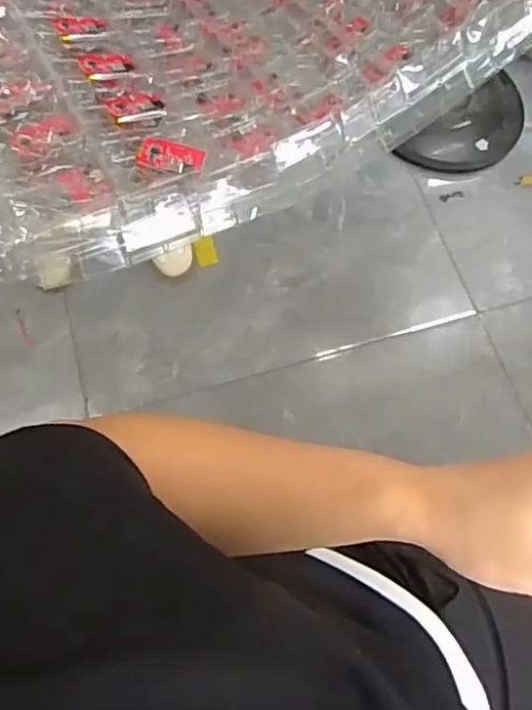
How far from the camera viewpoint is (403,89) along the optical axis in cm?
38.2

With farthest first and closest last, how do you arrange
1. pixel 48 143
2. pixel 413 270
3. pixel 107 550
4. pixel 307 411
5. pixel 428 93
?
pixel 413 270, pixel 307 411, pixel 428 93, pixel 48 143, pixel 107 550

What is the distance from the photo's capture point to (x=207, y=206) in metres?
0.369

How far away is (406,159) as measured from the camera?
1361 millimetres

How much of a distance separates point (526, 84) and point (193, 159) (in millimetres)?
1415

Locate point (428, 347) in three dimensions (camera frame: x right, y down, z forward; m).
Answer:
(0.325, -0.023, 1.250)

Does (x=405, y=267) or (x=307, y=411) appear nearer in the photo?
(x=307, y=411)

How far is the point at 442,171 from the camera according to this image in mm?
1352

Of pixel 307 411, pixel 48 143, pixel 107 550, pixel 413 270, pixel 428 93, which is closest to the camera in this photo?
pixel 107 550

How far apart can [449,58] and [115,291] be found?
941mm

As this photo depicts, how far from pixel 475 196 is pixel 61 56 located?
1.150 m

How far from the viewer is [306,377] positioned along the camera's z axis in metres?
1.188

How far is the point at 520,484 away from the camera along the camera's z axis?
13.16 inches

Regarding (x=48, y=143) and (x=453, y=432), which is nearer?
(x=48, y=143)

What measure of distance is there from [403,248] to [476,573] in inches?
41.05

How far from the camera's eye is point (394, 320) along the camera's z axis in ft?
4.138

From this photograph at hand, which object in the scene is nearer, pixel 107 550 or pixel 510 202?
pixel 107 550

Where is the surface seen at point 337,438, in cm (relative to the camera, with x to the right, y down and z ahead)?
(12.9, 14.5, 115.5)

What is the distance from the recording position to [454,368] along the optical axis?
123.7cm

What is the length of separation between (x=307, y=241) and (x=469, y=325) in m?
0.377

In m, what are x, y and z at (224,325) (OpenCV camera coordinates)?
(-0.084, -0.063, 1.204)

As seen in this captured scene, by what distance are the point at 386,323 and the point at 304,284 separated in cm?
18.5

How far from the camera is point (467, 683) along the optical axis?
477 mm
